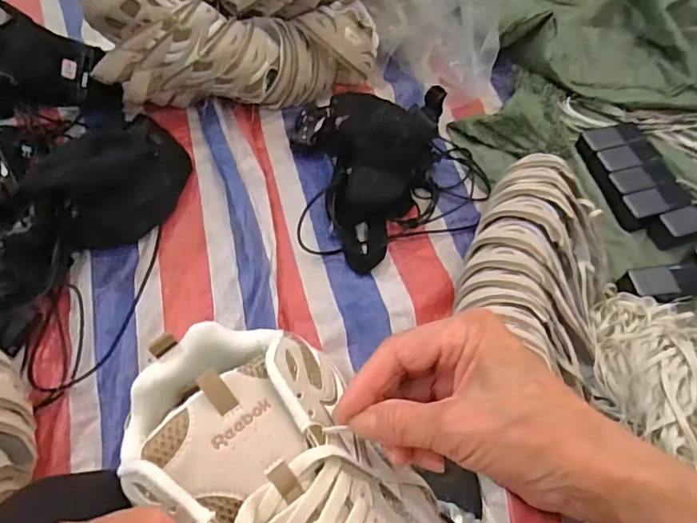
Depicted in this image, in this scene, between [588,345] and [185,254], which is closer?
[588,345]

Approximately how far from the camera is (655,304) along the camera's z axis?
31.91 inches

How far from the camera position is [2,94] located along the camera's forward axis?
37.47 inches

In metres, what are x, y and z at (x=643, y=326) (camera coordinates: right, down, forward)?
(0.443, 0.098, 0.783)

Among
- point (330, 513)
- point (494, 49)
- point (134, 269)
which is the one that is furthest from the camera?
point (494, 49)

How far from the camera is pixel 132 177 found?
2.729 feet

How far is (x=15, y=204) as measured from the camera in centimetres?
78.7

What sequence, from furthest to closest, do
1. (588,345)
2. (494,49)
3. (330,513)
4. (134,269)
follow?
(494,49) → (134,269) → (588,345) → (330,513)

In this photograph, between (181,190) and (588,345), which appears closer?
(588,345)

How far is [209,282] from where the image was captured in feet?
2.777

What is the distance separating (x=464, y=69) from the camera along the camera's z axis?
1.038 m

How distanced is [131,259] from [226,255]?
0.521 ft

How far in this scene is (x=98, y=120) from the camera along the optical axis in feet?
3.245

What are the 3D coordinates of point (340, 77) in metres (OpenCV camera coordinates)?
(-0.017, -0.384, 1.087)

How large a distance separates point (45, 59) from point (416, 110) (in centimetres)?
68.5

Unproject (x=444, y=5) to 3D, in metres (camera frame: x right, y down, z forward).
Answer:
(0.195, -0.524, 1.067)

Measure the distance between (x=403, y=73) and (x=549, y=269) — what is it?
58.2cm

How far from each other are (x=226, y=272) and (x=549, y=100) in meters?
0.741

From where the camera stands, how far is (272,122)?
1.021 meters

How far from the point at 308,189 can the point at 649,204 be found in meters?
0.605

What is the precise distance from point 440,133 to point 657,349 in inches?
22.13

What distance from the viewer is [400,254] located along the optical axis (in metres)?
0.893

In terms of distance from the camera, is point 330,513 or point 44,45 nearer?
point 330,513
